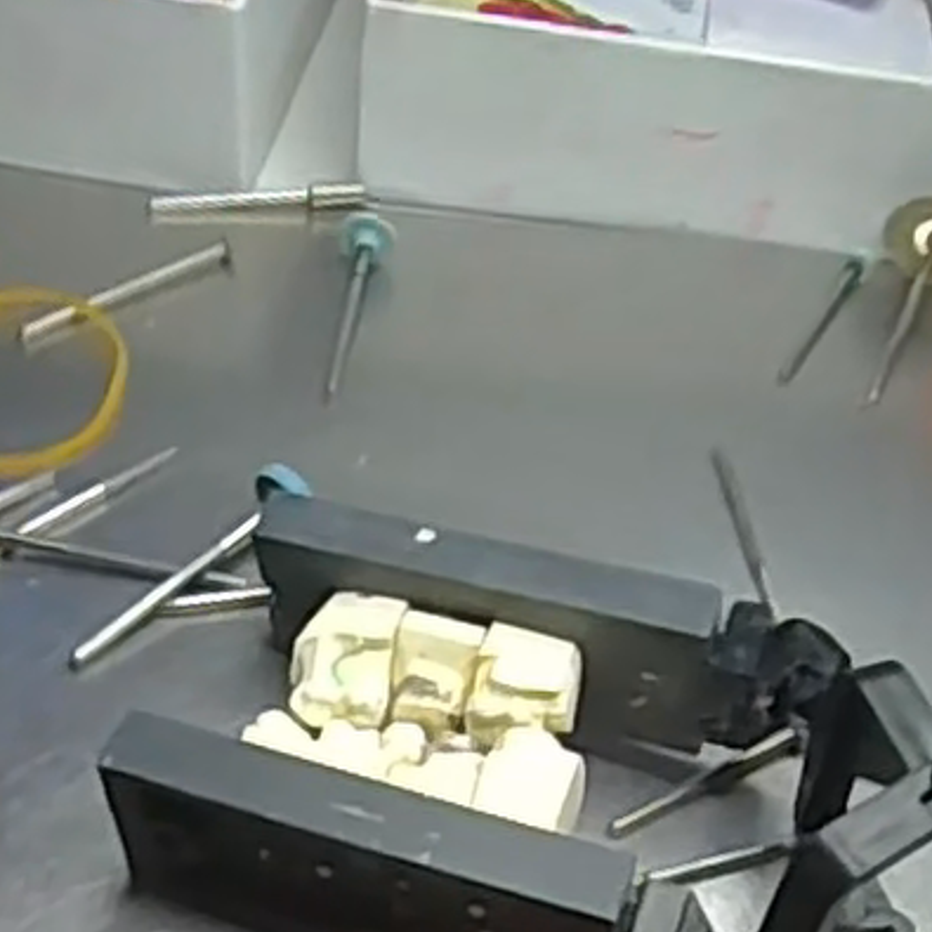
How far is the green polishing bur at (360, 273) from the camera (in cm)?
27.9
